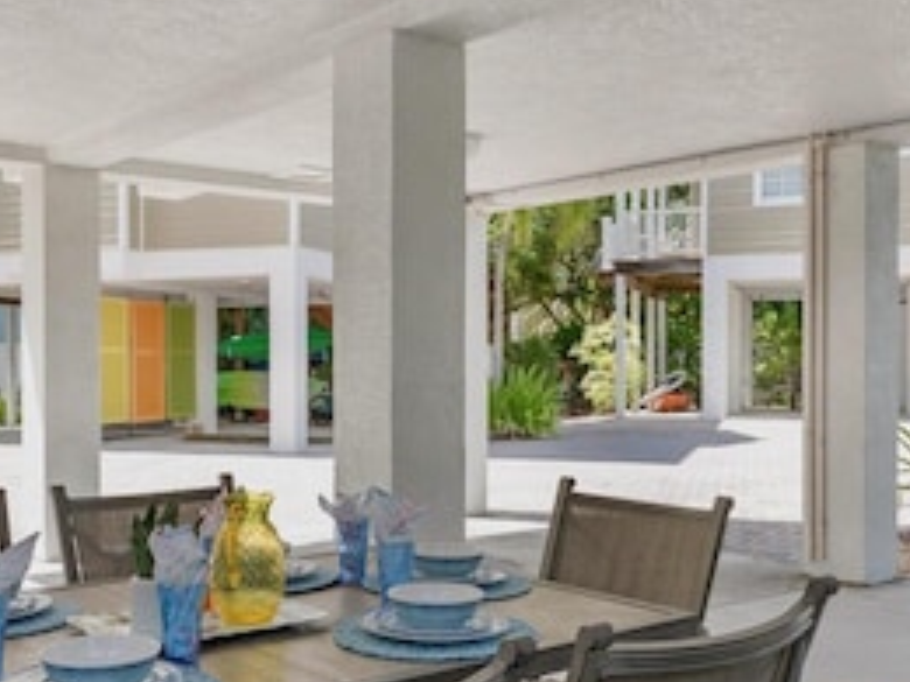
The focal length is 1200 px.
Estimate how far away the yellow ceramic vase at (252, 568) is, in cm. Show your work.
Edge pixels: (255, 491), (243, 630)
True size ≈ 28.9 cm
Apparent size = √((255 - 243)² + (630 - 491)²) = 140 px
Distance = focal length × true size / apparent size = 1200 × 28.9 / 140 = 247.7 cm
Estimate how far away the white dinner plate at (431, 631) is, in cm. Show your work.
Edge pixels: (355, 626), (510, 627)
True size ≈ 29.7 cm
Apparent size = √((510 - 355)² + (627 - 626)²) = 155 px
Distance = focal length × true size / apparent size = 1200 × 29.7 / 155 = 229.9 cm
